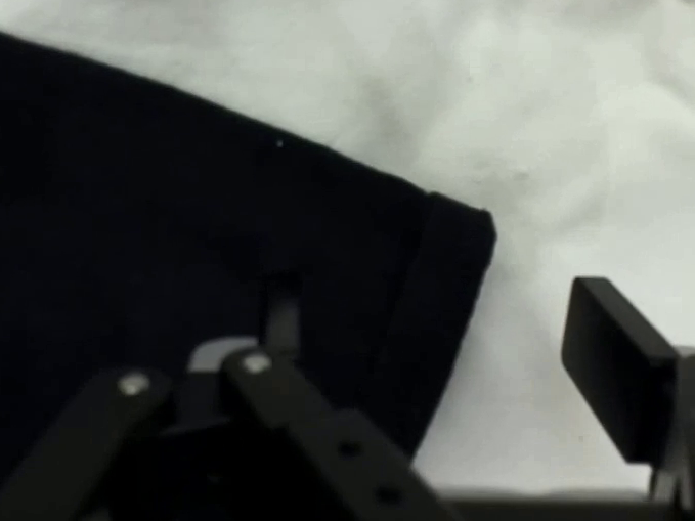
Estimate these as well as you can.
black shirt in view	True
